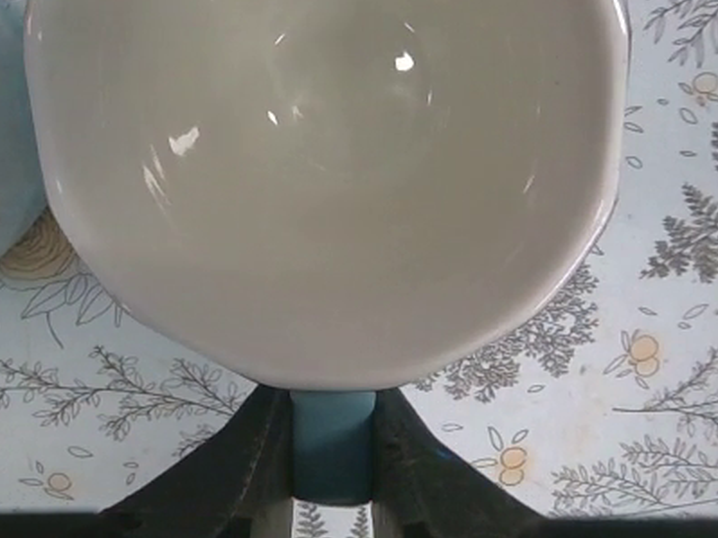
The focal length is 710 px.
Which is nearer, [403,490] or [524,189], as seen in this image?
[403,490]

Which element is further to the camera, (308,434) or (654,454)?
(654,454)

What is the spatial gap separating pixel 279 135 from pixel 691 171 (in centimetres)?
17.0

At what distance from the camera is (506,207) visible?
0.11 metres

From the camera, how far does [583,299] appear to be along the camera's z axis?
0.802 feet

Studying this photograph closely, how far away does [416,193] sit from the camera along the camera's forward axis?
0.381ft

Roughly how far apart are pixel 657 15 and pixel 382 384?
17.2 cm

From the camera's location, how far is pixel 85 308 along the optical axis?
0.23 metres

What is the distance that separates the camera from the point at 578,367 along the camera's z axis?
0.825ft

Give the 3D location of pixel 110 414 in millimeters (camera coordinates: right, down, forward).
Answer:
(-85, 50, 236)

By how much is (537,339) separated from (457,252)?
0.478ft

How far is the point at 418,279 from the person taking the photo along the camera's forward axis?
0.11 m

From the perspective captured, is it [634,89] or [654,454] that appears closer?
[634,89]

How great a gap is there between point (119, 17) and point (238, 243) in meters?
0.04

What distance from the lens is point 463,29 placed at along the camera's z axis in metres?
0.11

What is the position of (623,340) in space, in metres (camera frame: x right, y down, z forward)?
(0.093, 0.026, 0.250)

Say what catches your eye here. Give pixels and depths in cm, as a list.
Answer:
- mug (321, 121): 11.9 cm

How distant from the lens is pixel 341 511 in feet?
0.84
